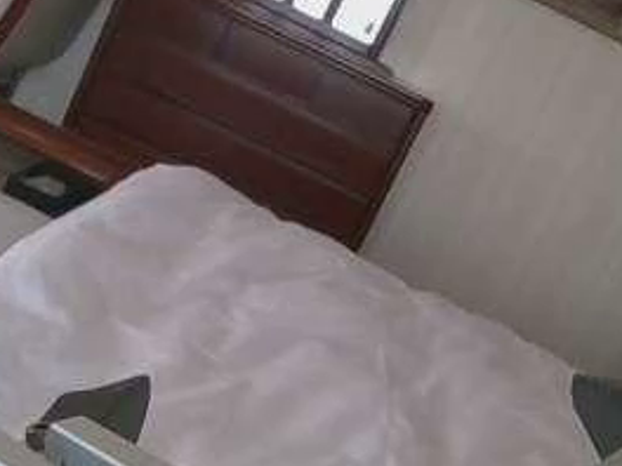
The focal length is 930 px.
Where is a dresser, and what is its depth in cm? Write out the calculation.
Location: (206, 81)
Endpoints: (103, 35), (402, 163)
Size in pixels = sqrt((402 - 103)^2 + (163 - 35)^2) = 325 px
True size ≈ 115.5 cm
Distance from the camera = focal length * true size / size in pixels = 930 * 115.5 / 325 = 330.5 cm
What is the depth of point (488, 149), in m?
3.739
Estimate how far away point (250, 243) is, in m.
1.523
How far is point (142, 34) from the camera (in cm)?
327.9
